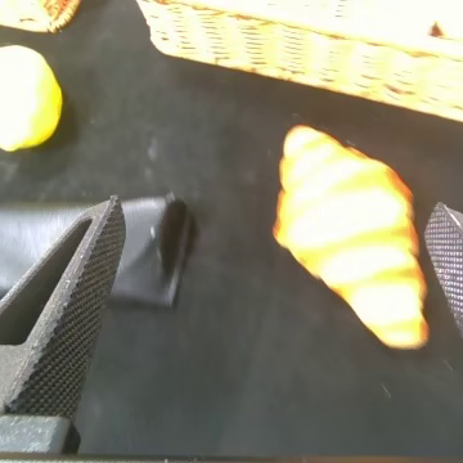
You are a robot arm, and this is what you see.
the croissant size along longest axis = 4.8 inches
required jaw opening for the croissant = 3.0 inches
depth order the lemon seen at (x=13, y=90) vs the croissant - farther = the lemon
